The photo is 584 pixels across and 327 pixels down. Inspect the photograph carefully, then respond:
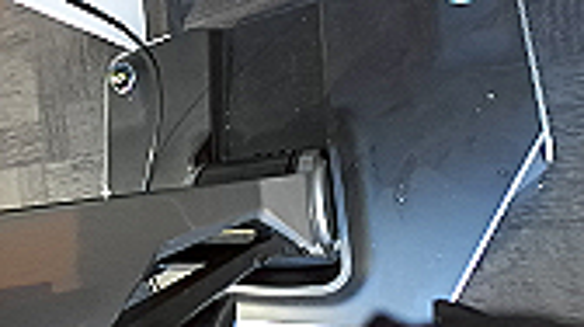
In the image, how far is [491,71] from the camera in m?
0.356

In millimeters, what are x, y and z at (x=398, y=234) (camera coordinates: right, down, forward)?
(140, 84, 372)

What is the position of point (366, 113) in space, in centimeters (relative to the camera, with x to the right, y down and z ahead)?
(11.0, -7.0, 40.1)

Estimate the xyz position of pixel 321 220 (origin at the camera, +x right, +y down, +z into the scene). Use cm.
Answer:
(4.0, 5.8, 32.3)

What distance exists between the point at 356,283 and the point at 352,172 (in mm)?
141

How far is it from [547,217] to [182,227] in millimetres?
630

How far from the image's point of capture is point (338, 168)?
14.63 inches

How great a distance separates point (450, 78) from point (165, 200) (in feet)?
1.198

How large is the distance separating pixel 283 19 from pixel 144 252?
1.560ft

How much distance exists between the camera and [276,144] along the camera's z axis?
46.5 cm

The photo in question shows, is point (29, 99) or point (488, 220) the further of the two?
point (29, 99)

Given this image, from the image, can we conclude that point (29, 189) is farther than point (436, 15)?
Yes

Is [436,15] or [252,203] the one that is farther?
[436,15]

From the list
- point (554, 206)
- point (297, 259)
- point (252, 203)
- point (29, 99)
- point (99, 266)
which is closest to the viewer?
point (99, 266)

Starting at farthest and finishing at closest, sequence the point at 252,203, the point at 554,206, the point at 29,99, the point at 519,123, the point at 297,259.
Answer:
1. the point at 29,99
2. the point at 554,206
3. the point at 297,259
4. the point at 519,123
5. the point at 252,203

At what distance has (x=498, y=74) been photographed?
353 mm

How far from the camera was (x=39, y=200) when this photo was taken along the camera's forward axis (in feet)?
3.352

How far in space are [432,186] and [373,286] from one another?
0.143 m

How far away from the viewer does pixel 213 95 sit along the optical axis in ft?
1.625

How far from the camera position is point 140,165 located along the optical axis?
1.722 feet

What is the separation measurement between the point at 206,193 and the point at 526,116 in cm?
36.4

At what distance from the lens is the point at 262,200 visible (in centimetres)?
24.6

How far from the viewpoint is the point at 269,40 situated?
0.511 m
